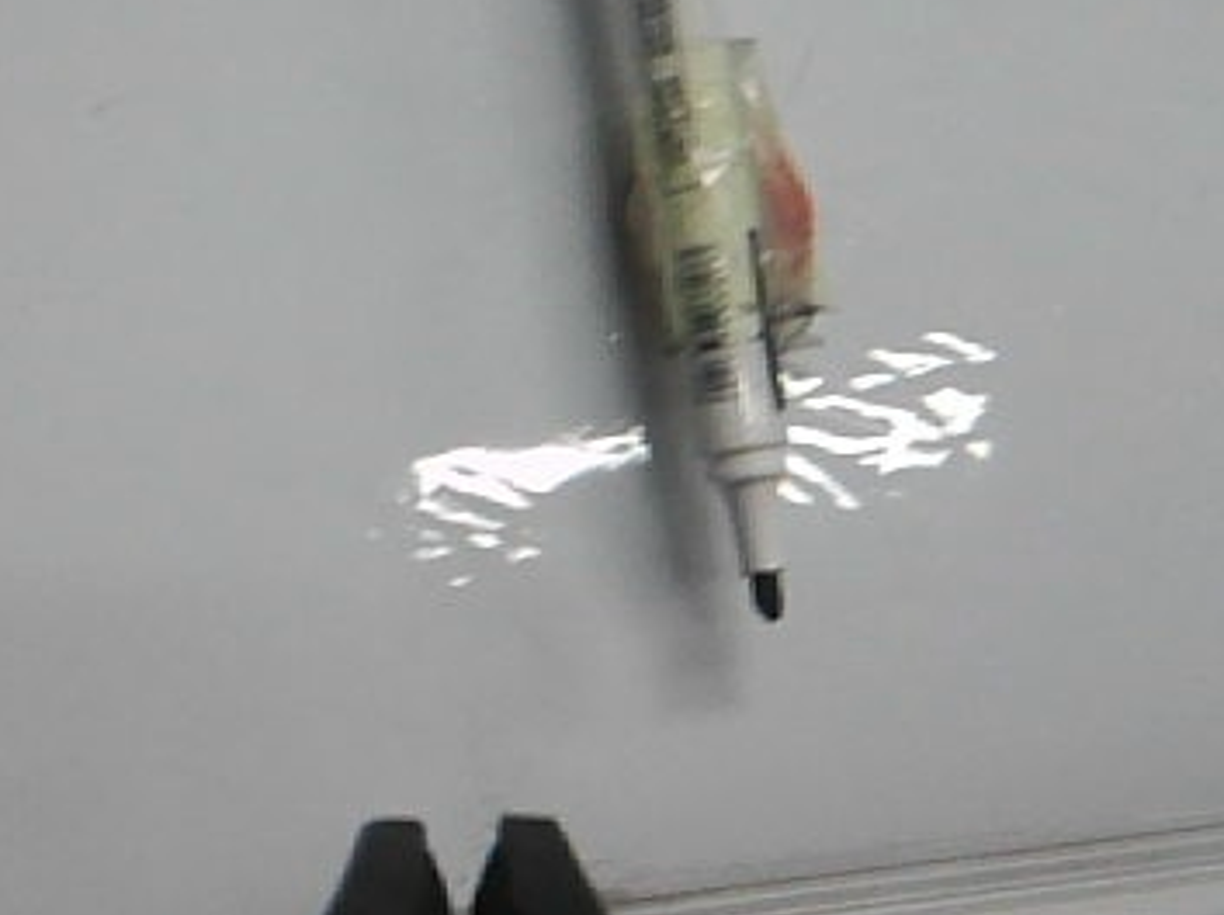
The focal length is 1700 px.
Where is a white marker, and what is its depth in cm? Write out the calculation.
Position in the image: (702, 188)
Edges: (640, 175), (757, 160)
Span in pixels = sqrt((757 - 640)^2 + (175 - 160)^2) = 118 px
Physical span ≈ 1.8 cm
Depth = focal length * physical span / span in pixels = 1700 * 1.8 / 118 = 25.9 cm
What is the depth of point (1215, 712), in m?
0.280
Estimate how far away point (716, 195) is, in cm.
25.3
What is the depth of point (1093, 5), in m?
0.284
